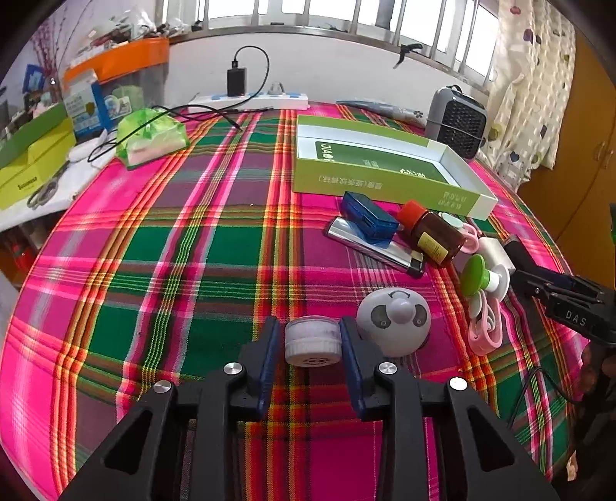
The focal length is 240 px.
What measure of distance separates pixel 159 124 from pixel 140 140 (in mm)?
34

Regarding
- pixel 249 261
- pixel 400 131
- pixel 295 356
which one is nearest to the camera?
pixel 295 356

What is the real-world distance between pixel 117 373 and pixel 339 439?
127 millimetres

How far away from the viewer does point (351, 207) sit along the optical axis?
182 millimetres

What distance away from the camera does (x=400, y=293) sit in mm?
125

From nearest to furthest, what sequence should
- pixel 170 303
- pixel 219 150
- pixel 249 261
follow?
pixel 170 303
pixel 249 261
pixel 219 150

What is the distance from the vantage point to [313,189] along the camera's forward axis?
207 mm

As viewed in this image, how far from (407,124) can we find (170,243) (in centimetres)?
56.9

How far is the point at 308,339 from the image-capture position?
104 millimetres

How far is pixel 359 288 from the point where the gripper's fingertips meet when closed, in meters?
0.044

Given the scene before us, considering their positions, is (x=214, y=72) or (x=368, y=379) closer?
(x=368, y=379)

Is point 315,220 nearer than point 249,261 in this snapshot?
No

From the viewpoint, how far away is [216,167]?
0.769ft

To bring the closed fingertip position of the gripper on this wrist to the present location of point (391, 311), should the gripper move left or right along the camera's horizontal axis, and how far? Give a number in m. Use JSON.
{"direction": "right", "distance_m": 0.045}

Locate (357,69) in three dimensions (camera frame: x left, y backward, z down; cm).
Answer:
(-14.8, -51.5, -56.3)

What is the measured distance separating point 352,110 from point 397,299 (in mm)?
521

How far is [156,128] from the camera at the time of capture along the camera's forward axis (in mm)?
218

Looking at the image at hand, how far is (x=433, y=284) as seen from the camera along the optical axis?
0.160 m

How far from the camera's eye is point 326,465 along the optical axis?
8.2cm

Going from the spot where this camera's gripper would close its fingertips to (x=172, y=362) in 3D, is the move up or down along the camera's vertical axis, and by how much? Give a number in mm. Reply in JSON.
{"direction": "down", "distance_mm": 19}

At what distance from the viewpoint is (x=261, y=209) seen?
190 millimetres

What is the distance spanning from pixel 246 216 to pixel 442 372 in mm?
181

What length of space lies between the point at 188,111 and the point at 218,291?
457 millimetres

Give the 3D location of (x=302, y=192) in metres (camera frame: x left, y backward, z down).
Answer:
(0.005, -0.210, -0.063)

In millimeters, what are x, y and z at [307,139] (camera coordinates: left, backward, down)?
(0, -296, -169)

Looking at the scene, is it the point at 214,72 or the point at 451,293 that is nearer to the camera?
the point at 451,293

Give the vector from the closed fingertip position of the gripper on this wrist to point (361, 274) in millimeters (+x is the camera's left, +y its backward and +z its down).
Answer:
(-37, -28, -26)
